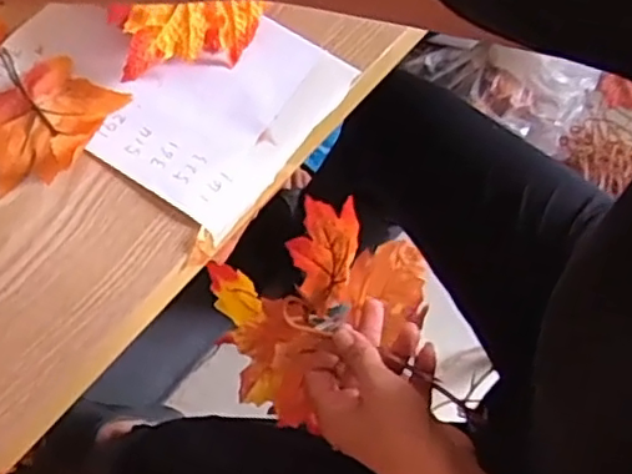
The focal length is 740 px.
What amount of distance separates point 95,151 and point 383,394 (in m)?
0.22

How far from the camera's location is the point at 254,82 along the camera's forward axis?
0.44 metres

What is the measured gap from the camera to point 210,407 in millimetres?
1144

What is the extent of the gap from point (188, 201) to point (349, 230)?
5.24 inches

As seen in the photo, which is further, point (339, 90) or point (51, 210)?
point (339, 90)

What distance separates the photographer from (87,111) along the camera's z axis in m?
0.42

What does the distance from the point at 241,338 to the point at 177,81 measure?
0.21m

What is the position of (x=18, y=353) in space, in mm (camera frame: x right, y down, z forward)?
(-148, 58, 360)

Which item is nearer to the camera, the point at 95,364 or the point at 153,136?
the point at 95,364

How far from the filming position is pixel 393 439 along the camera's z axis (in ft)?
1.39

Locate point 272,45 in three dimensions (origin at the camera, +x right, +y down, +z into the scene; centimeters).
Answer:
(-2.6, -11.6, 44.5)

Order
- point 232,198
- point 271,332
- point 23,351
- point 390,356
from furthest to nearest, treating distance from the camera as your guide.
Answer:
point 271,332
point 390,356
point 232,198
point 23,351

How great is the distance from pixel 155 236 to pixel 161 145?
5.6 centimetres

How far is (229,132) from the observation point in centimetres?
42.7

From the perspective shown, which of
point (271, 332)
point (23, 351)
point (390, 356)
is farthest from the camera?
point (271, 332)

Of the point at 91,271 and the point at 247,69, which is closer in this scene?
the point at 91,271

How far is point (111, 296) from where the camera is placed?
1.245 ft

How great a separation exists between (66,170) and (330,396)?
0.692 feet

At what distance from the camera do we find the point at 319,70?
1.471ft

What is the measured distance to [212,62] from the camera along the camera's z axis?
1.457 ft

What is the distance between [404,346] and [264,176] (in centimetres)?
14.5

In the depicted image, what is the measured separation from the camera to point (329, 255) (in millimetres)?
528

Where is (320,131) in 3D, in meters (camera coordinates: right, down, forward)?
(0.003, -0.065, 0.454)
